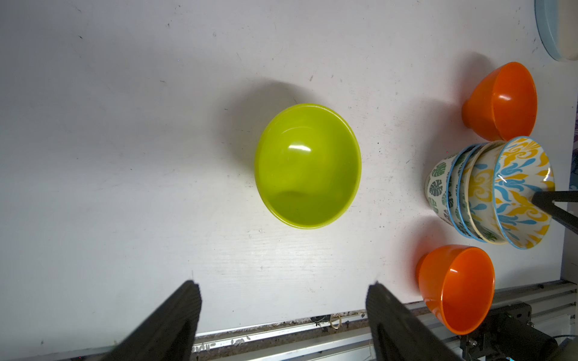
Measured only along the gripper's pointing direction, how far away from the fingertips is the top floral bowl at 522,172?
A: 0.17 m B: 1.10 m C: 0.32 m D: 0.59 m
A
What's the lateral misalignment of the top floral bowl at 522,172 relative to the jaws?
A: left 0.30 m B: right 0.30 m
B
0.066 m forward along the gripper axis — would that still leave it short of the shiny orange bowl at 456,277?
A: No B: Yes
B
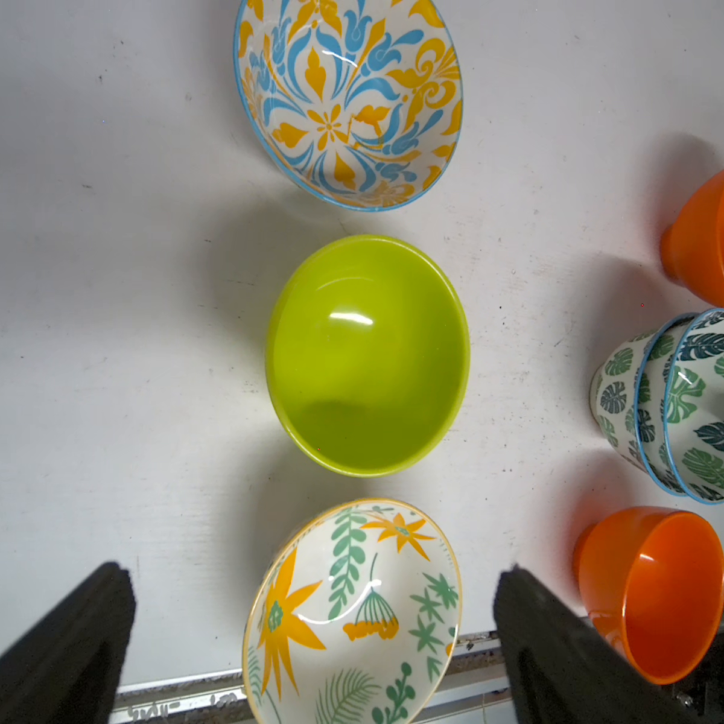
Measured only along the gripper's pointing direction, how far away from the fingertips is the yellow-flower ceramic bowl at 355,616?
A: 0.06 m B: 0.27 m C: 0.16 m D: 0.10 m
D
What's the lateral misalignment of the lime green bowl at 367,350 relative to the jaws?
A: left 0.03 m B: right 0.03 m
B
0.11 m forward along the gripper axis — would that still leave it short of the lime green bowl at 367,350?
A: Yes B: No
A
